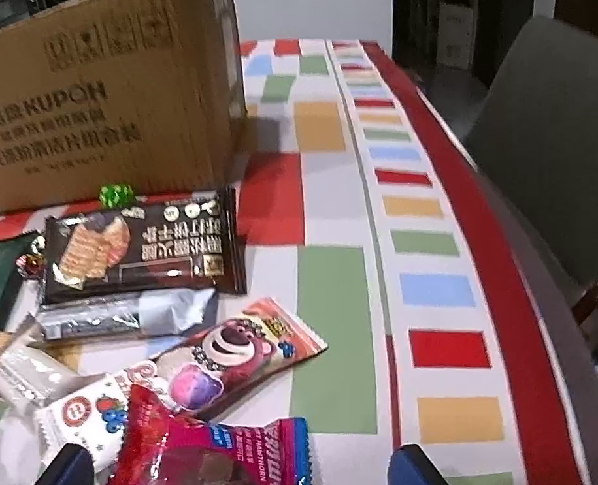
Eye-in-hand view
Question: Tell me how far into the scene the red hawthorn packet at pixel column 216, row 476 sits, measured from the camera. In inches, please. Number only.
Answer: 4.3

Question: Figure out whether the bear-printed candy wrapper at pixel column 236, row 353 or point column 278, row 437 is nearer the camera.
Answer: point column 278, row 437

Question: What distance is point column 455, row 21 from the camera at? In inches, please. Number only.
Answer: 114.5

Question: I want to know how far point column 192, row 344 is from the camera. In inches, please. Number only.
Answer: 6.5

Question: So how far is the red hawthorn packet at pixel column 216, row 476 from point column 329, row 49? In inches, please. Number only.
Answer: 25.2

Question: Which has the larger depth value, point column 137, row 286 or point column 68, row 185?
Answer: point column 68, row 185

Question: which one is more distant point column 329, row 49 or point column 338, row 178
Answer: point column 329, row 49

